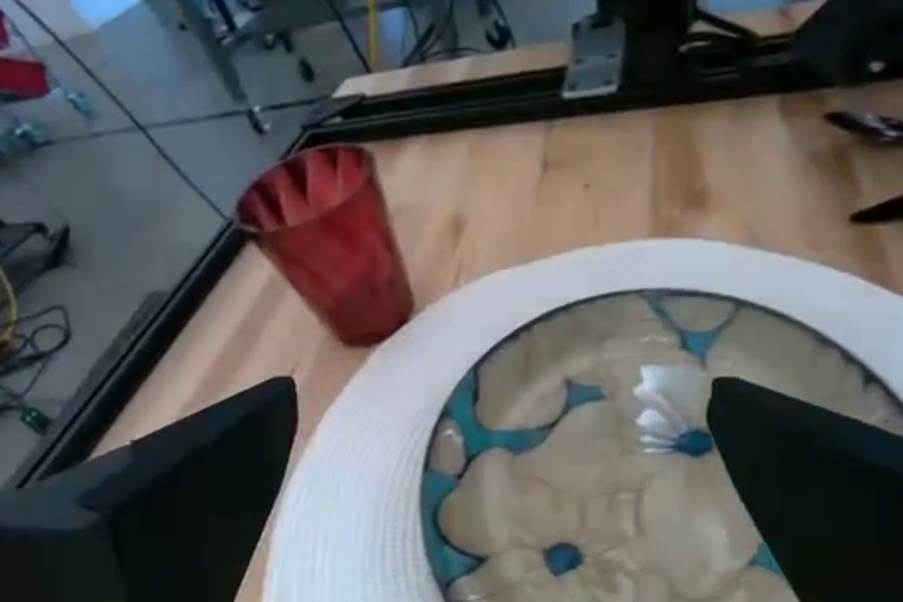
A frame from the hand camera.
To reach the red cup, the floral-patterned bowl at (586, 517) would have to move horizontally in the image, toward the left.
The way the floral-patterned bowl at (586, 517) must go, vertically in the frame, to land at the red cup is up.
